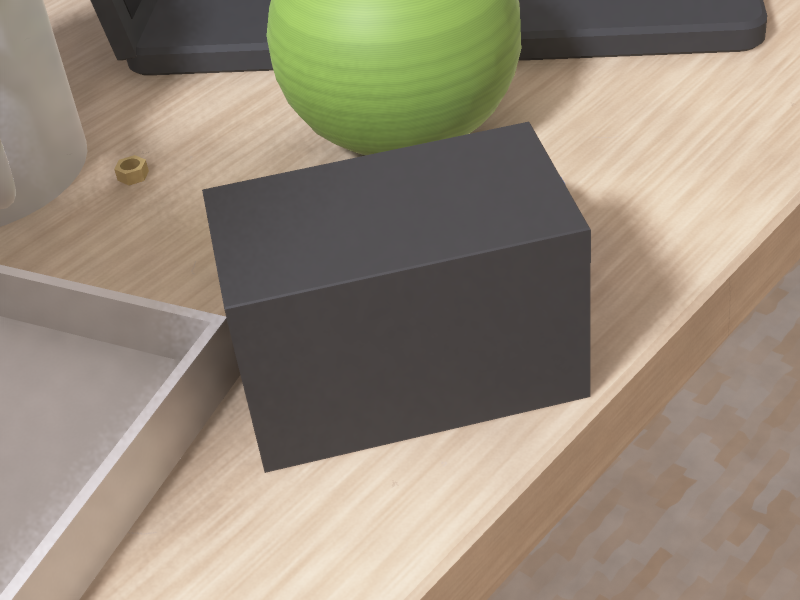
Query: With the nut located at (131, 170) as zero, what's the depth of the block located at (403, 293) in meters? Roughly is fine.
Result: -0.13 m
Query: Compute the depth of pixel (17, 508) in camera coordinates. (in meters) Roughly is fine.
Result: 0.33 m
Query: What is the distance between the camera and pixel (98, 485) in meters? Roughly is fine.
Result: 0.30 m
